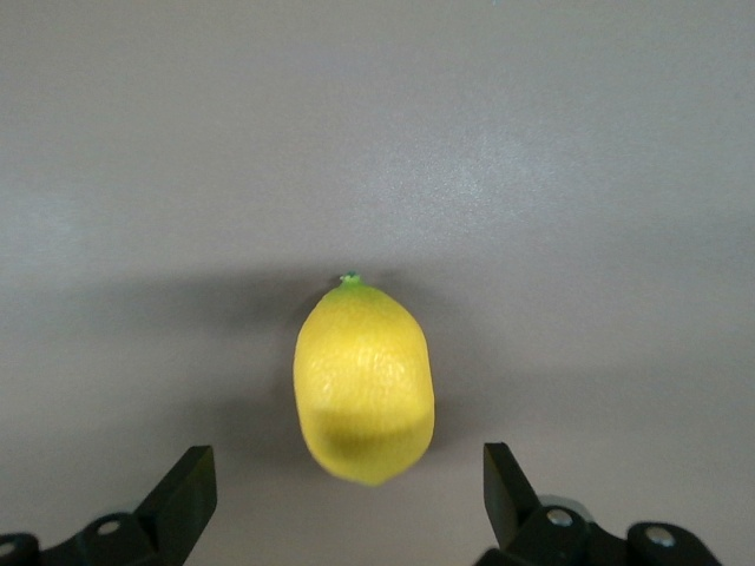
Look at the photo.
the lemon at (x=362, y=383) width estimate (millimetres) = 54
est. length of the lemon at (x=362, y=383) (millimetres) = 91
